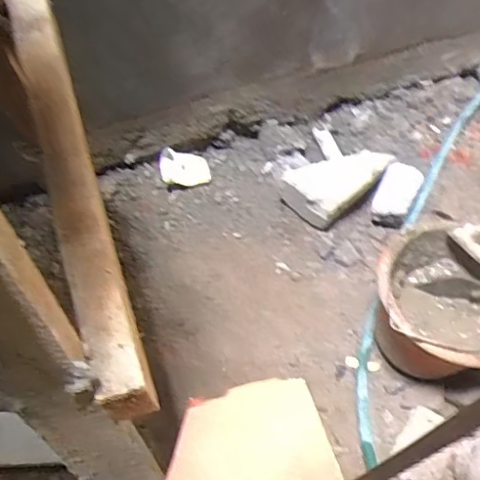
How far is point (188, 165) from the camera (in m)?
1.088
